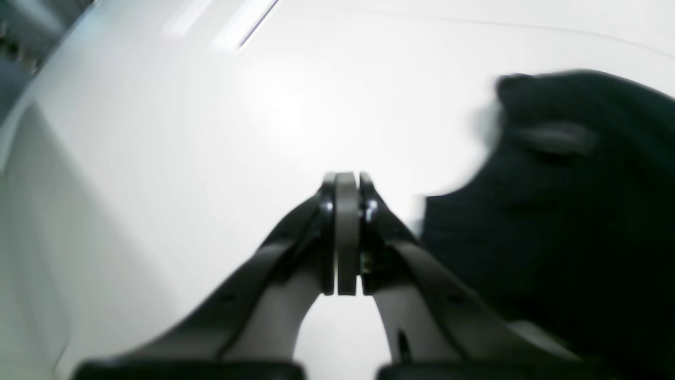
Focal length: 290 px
1. dist the black T-shirt at (553, 211) to point (227, 236)?
About 309mm
2. I'm checking: the black T-shirt at (553, 211) further than 300mm from the camera? True or false?
False
3. I'd like the distance from the camera to point (540, 187).
About 224mm
4. Compare point (189, 216) with point (608, 255): which one is closer to the camera?
Point (608, 255)
5. Say whether point (341, 78) sits closer to the lens than point (655, 58) does. True or false?
False
6. What is the distance between the camera and point (227, 236)?
About 319mm
7. Is point (224, 236) more than 800mm from where the picture was taken? True or false?
False
